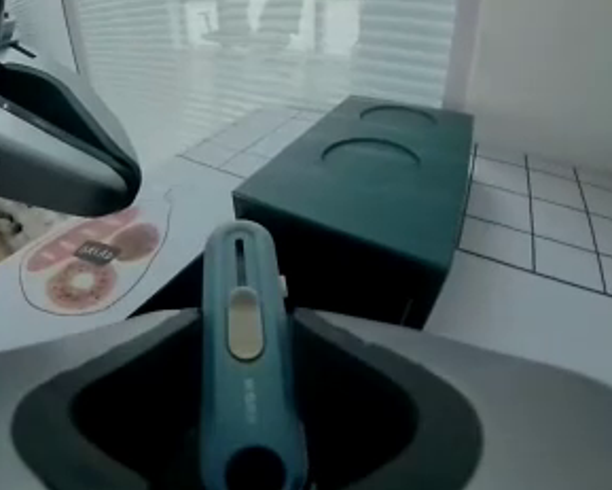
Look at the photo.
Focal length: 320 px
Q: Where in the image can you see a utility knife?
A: (242, 323)
